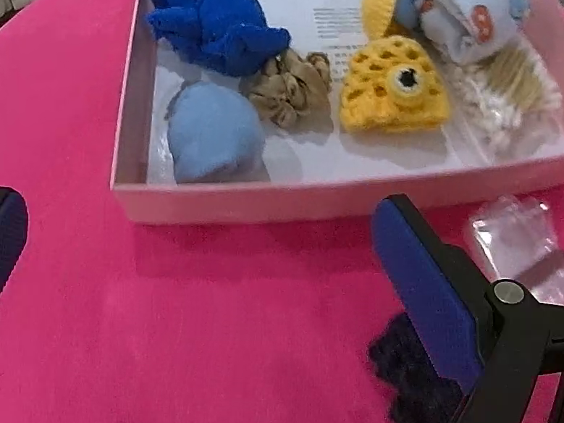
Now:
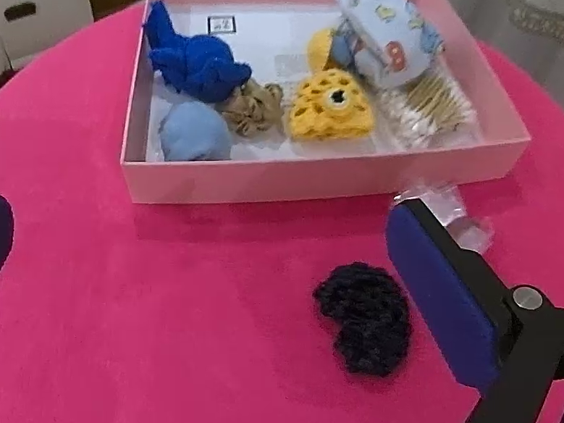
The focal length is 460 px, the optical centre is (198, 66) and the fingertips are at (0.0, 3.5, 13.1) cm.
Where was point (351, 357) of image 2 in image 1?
out of view
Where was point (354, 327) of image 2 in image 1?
[416, 396]
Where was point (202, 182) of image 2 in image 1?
[221, 210]
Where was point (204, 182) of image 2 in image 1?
[224, 209]
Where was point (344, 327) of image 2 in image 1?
[403, 395]
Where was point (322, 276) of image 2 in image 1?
[378, 327]
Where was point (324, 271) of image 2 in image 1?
[381, 320]
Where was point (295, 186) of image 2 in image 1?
[348, 210]
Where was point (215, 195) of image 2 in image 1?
[240, 214]
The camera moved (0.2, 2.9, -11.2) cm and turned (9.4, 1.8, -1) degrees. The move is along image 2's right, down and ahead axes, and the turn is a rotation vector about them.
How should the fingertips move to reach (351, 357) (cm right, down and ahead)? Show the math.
In image 1: out of view, so can't triangulate
Depth by eye ≈ 25.6 cm
Right of the camera ≈ 10.5 cm
Down from the camera ≈ 19.9 cm
Offset = (right, down, depth) - fingertips = (10.5, 19.9, 25.6) - (0.0, 3.5, 13.1) = (10.5, 16.4, 12.5) cm
Between the fingers? no
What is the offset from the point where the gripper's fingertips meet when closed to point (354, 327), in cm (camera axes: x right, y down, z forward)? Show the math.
In image 1: (416, 396)
Lens distortion: too large to triangulate
Depth by eye ≈ 26.7 cm
Right of the camera ≈ 10.7 cm
Down from the camera ≈ 18.0 cm
Offset = (right, down, depth) - fingertips = (10.7, 18.0, 26.7) - (0.0, 3.5, 13.1) = (10.7, 14.5, 13.6) cm
Between the fingers? no
